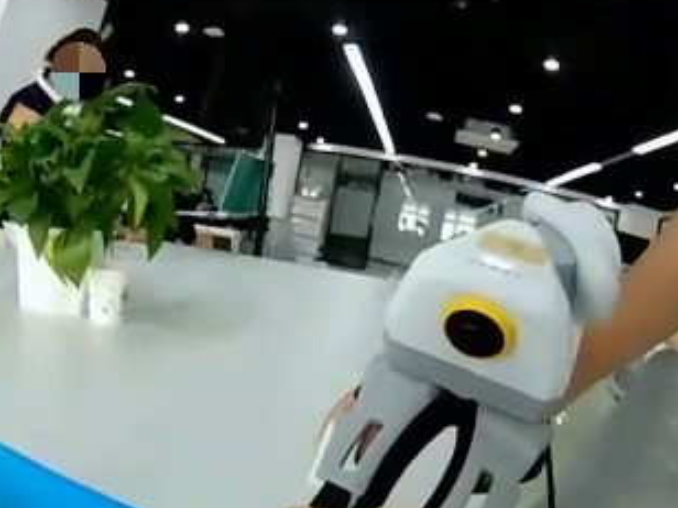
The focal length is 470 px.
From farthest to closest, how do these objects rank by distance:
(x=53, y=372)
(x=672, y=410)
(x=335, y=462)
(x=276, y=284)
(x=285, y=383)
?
(x=276, y=284) > (x=285, y=383) > (x=53, y=372) > (x=672, y=410) > (x=335, y=462)

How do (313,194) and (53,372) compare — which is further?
(313,194)

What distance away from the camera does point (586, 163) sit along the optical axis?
4642 millimetres

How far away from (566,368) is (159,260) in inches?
50.57

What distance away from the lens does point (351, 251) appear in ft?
16.293

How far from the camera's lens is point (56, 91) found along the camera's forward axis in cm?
129.2

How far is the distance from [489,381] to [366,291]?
1.153 metres

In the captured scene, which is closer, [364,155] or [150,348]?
[150,348]

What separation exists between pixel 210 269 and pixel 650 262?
3.879 ft

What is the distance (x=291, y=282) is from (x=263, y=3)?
3.036 m

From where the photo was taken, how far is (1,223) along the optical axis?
21.28 inches

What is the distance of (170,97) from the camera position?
4.627 m

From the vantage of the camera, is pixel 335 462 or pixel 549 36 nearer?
pixel 335 462

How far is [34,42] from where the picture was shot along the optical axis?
2.502m

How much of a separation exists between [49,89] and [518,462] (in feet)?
5.484

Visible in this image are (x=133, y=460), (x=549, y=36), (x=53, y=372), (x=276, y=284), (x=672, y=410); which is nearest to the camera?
(x=672, y=410)

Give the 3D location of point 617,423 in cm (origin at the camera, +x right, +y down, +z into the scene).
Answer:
(20.0, 11.6, 27.2)

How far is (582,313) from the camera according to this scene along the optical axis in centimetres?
16.0

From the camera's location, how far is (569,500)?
26.5cm

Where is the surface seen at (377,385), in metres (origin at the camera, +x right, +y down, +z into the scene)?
(0.016, 0.055, 0.189)

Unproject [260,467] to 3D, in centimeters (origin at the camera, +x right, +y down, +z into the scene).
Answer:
(-5.9, 16.0, 31.9)

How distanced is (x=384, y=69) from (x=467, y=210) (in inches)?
69.68

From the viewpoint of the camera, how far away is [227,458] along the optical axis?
12.67 inches
